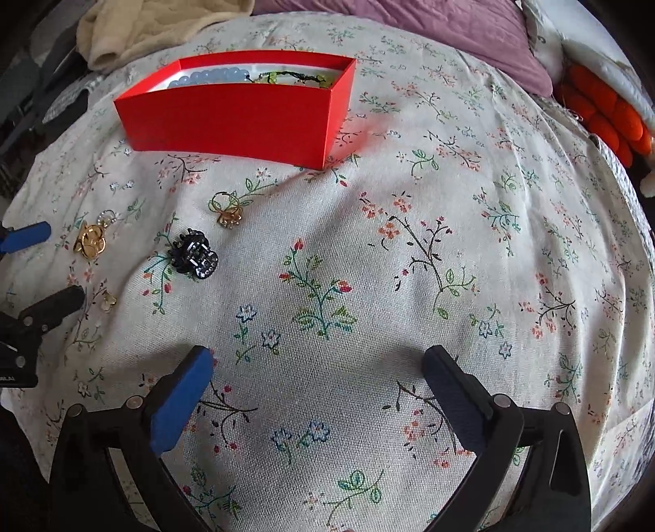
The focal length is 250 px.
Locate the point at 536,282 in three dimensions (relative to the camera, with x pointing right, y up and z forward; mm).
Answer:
(147, -4, 125)

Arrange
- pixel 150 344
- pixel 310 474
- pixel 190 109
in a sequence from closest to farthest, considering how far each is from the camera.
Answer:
1. pixel 310 474
2. pixel 150 344
3. pixel 190 109

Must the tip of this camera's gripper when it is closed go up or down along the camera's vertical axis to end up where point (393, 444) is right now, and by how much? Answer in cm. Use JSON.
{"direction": "down", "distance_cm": 3.4}

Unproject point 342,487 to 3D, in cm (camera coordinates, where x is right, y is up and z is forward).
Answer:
(0.9, -8.8, 7.8)

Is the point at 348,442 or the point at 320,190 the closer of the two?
the point at 348,442

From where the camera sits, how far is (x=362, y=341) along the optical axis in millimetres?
106

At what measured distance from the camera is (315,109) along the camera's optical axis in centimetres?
11.4

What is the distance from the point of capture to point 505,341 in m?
0.11

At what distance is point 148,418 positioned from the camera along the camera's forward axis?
5.5 centimetres

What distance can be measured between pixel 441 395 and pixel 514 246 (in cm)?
12.2

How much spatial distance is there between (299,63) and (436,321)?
217 mm

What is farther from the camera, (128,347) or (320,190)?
(320,190)

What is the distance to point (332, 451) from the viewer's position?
8.4cm

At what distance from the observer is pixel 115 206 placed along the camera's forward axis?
13.5cm

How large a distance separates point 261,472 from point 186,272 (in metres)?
0.10

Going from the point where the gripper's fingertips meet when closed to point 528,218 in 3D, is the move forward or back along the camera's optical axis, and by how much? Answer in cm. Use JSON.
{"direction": "forward", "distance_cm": 2.1}

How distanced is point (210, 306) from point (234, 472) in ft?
0.26

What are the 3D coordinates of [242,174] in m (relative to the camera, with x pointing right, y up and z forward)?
(-0.051, 0.066, 0.147)

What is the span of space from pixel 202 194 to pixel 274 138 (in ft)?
0.18

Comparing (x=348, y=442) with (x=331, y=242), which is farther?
(x=331, y=242)

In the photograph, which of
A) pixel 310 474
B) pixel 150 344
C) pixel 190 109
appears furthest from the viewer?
pixel 190 109

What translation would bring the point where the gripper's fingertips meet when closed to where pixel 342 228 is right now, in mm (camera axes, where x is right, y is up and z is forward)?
(10, 62, 2)

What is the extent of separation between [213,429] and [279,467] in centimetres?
3.2

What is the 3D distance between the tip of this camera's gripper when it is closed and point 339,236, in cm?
5.8

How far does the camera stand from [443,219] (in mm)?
137

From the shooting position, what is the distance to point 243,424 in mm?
89

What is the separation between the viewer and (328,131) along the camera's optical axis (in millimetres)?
130
